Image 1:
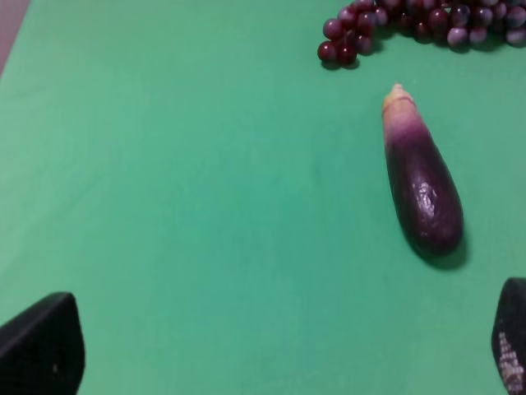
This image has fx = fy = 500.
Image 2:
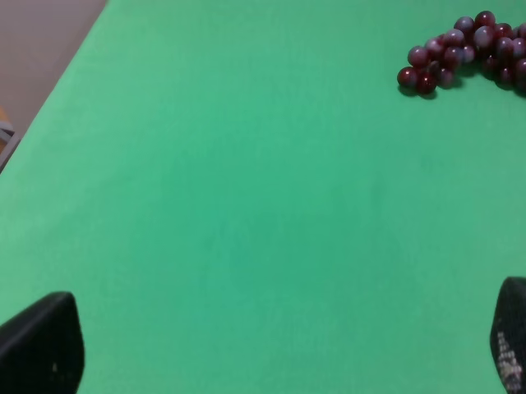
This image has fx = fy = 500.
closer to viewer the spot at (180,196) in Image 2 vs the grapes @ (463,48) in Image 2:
the spot at (180,196) in Image 2
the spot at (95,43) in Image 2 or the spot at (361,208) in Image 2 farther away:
the spot at (95,43) in Image 2
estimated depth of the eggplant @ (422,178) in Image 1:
35.5 centimeters
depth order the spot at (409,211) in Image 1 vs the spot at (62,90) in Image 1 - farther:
the spot at (62,90) in Image 1
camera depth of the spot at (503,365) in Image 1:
9.5 centimeters
